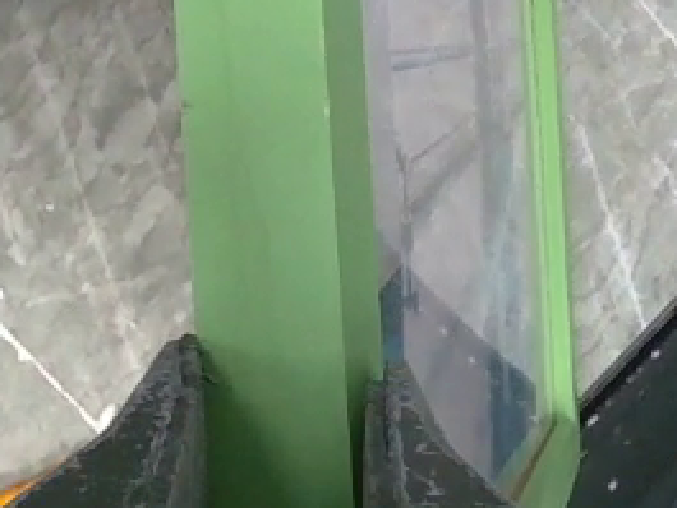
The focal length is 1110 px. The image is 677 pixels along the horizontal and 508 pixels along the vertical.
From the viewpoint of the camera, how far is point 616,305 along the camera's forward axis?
18.61 inches

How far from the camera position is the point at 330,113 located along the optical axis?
12.7cm

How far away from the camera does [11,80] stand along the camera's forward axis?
407 mm

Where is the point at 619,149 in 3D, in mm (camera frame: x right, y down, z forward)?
(121, -45, 472)

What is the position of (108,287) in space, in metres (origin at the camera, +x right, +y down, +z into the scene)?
(-0.086, 0.013, 0.417)

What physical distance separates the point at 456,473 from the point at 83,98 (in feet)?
1.113

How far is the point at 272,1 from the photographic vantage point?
0.419ft

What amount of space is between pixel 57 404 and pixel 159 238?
7.3 centimetres

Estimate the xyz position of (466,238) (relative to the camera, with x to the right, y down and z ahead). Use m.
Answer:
(0.027, -0.003, 0.234)

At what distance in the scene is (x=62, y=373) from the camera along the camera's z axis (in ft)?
1.357

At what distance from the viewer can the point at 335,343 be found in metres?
0.126

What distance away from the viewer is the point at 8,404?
0.409 metres

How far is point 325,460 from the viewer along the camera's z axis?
0.103 metres

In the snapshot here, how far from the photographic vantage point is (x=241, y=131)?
129 mm

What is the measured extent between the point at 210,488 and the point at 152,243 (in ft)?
1.088
